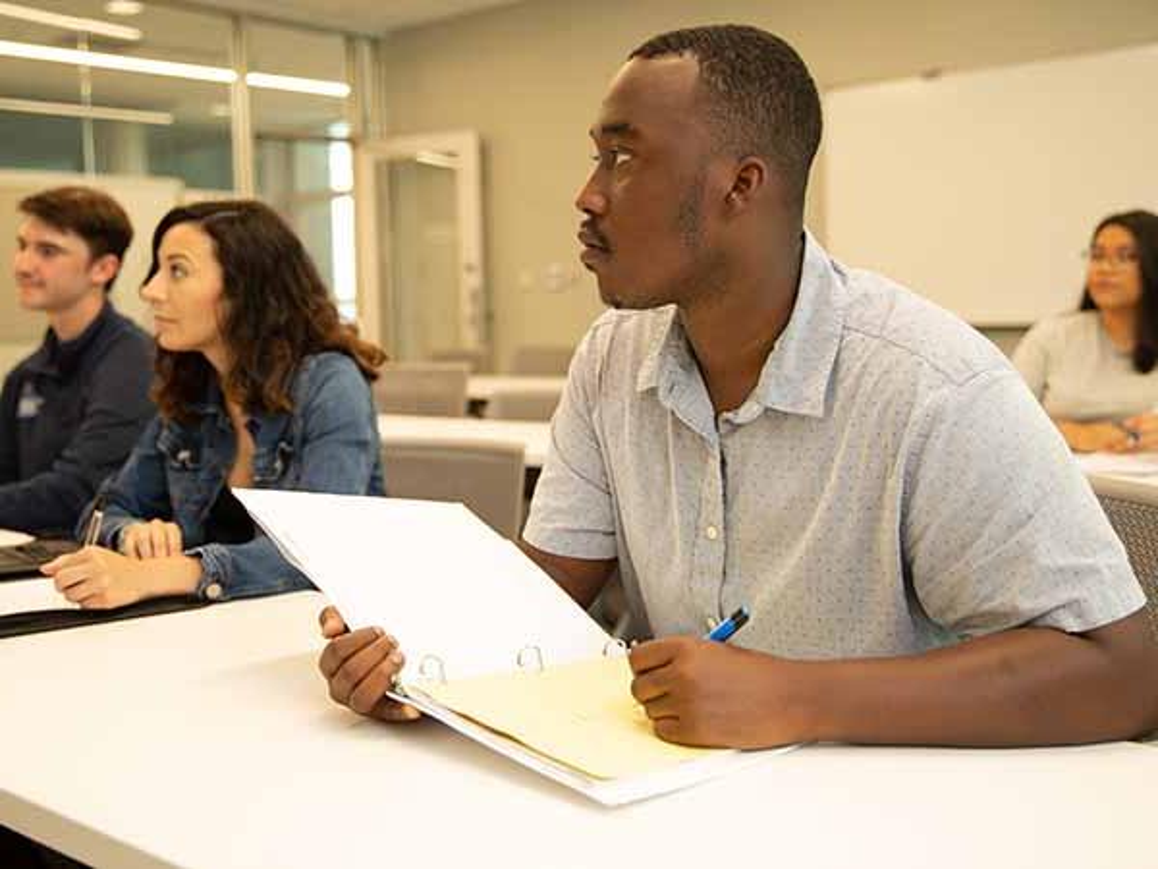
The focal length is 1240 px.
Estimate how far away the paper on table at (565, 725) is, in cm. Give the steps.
Edge pixels: (413, 687), (718, 753)
Physical span ≈ 25.6 cm
Apparent span = √((718 - 413)² + (753 - 687)²) = 312 px
Distance from the camera = focal length × physical span / apparent span = 1240 × 25.6 / 312 = 101.7 cm
